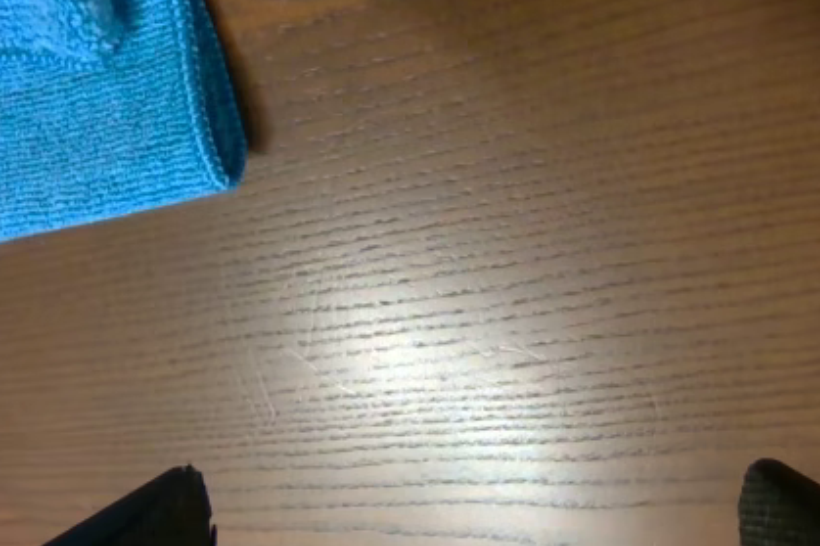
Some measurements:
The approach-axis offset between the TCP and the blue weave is 10.0 centimetres.
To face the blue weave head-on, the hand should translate 11.4 centimetres left and 4.1 centimetres up.
